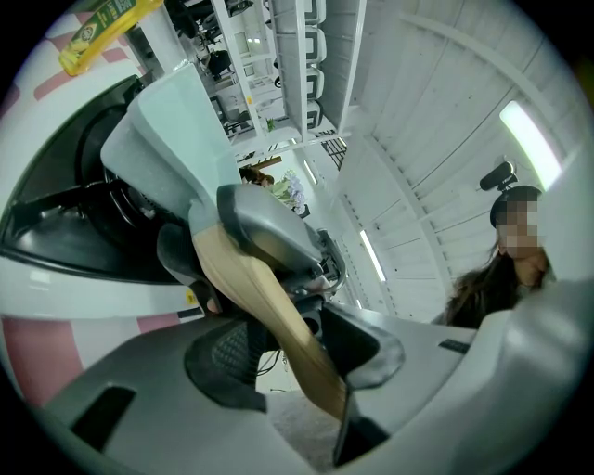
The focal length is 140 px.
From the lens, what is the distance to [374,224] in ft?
9.922

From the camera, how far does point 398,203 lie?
2074 millimetres

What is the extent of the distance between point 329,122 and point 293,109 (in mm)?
501

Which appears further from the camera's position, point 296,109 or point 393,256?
point 393,256

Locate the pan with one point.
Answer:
(171, 139)

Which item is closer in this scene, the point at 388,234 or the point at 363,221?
the point at 388,234

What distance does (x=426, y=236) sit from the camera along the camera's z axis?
153.7cm

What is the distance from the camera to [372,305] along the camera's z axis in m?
4.397

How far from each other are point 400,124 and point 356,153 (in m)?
1.113

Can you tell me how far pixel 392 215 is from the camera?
234.7 centimetres

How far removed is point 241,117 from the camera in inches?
54.29

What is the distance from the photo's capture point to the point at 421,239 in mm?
1809

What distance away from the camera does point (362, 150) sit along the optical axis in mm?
2334

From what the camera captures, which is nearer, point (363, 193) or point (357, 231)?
point (363, 193)

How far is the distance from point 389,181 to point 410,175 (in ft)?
1.526

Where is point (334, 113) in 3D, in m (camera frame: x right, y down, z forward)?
(0.397, -1.334, 1.186)

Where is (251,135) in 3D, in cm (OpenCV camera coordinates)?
(-57.2, -128.5, 149.1)

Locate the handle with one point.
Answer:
(270, 315)

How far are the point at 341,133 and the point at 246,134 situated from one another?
114.7 cm
